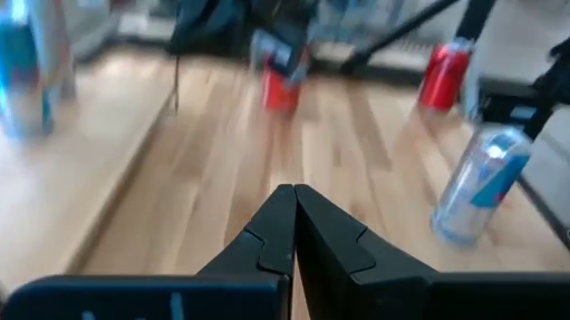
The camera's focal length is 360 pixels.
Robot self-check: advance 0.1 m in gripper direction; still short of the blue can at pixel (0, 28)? Yes
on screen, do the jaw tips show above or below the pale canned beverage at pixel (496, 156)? Below
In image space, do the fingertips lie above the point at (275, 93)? No
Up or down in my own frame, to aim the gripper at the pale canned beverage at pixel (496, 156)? Down
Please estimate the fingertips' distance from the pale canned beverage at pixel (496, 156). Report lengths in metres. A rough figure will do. 0.31 m
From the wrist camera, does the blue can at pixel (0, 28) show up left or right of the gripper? Left
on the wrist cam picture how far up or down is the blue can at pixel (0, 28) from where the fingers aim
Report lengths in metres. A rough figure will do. 0.04 m up
